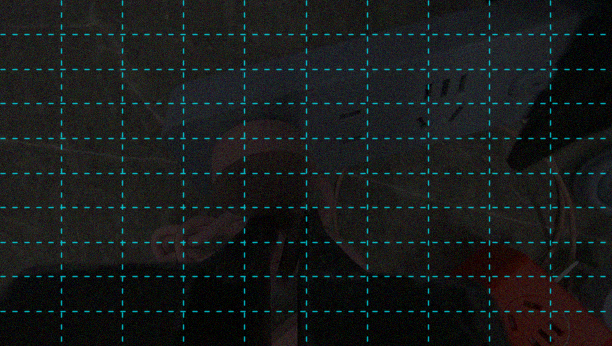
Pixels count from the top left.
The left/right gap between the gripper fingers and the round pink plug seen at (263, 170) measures 0.7 centimeters left.
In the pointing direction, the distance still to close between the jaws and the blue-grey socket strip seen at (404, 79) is 0.8 centimeters.
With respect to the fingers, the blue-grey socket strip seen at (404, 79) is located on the right.
